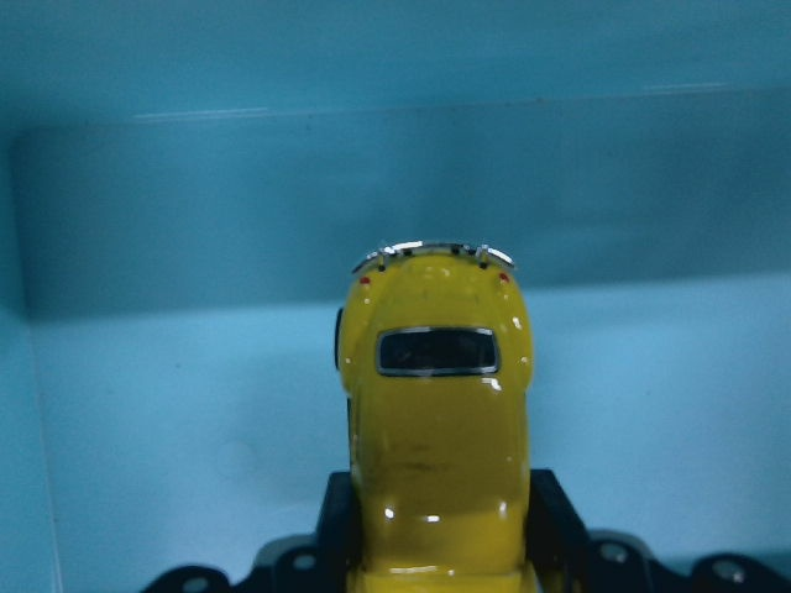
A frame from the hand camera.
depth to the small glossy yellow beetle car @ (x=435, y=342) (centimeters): 13.3
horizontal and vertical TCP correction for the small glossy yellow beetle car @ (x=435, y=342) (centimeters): left 0.3 and up 5.0
